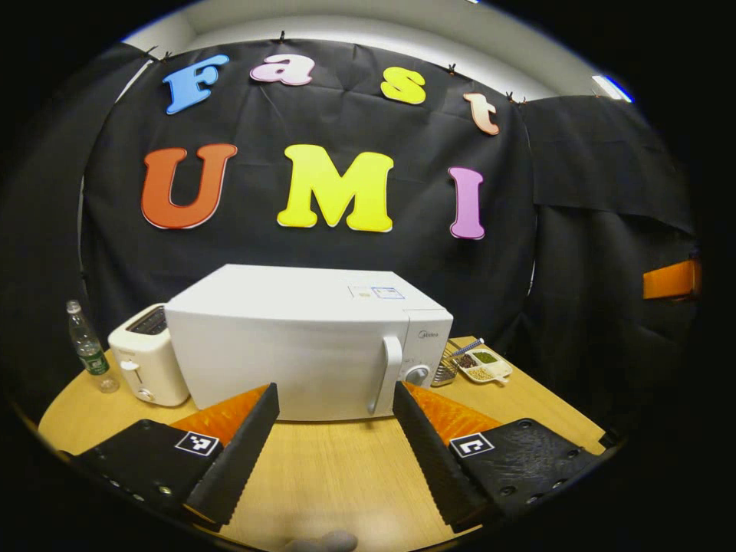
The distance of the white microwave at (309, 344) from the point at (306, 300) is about 6.9 cm.
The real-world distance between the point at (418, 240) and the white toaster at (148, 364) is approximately 75.7 cm.
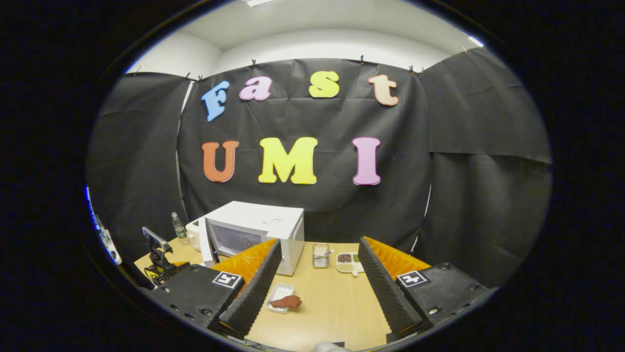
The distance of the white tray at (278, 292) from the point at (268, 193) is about 66.7 cm.
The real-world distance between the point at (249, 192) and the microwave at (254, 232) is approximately 48.9 cm.
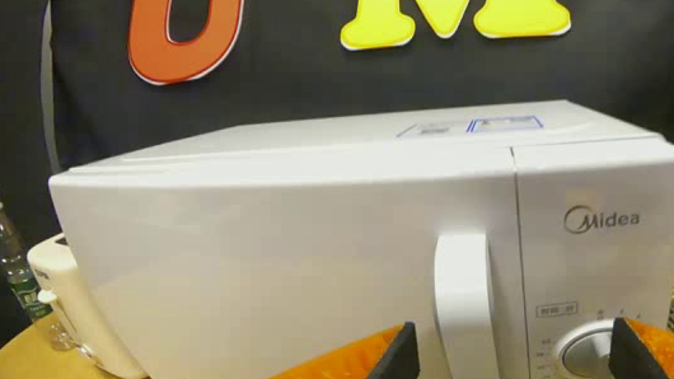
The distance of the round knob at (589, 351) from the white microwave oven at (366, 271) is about 10.8 cm.
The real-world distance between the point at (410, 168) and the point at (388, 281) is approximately 5.5 cm.
